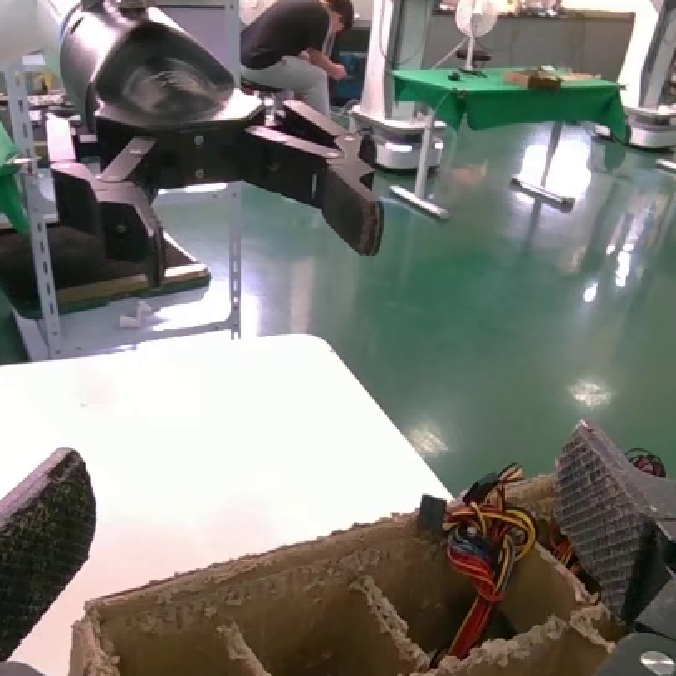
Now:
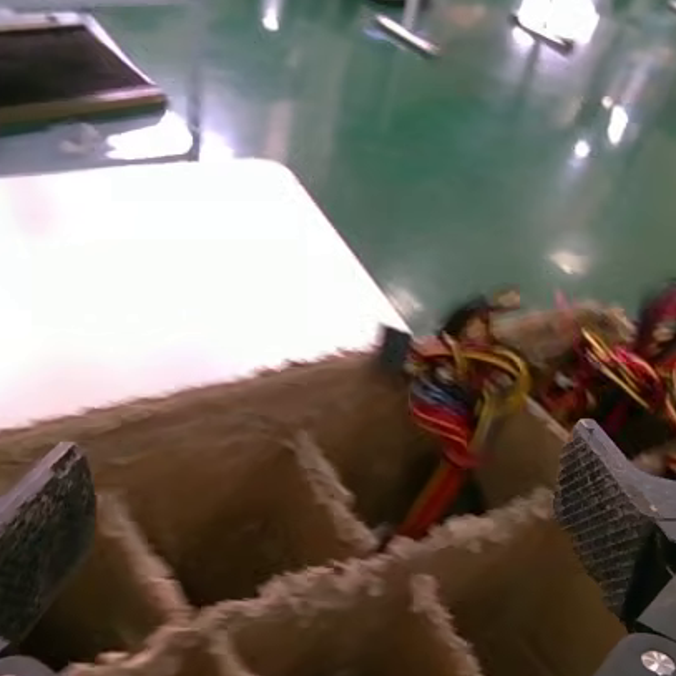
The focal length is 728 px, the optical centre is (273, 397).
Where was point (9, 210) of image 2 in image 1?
[88, 385]
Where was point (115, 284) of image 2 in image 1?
[183, 448]
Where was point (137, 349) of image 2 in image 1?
[205, 505]
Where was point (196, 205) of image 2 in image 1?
[248, 374]
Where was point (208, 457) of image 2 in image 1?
[295, 598]
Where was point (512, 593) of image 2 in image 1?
out of view
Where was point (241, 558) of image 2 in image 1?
out of view
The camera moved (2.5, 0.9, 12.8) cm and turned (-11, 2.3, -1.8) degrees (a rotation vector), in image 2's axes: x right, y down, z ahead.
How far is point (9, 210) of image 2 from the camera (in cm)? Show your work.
Same point in image 1: (88, 385)
Lens distortion: small
With the camera's turn undone = (88, 385) rotated by (11, -2.3, 1.8) degrees = (55, 235)
Shift in x = 55 - 9 = 46 px
Pixels from centre = 55 - 273 = -218 px
Depth = (focal length * move right - pixels from centre * move ahead) / shift = (728 * 2.5 - (-218) * 12.8) / 46 = (1820 - (-2790.4)) / 46 = 4610.4 / 46 = 100.2 cm
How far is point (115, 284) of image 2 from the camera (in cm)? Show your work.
Same point in image 1: (183, 448)
Lens distortion: small
With the camera's turn undone = (183, 448) rotated by (11, -2.3, 1.8) degrees = (153, 304)
Shift in x = 153 - 115 = 38 px
Pixels from centre = 153 - 273 = -120 px
Depth = (focal length * move right - pixels from centre * move ahead) / shift = (728 * 2.5 - (-120) * 12.8) / 38 = (1820 - (-1536)) / 38 = 3356 / 38 = 88.3 cm
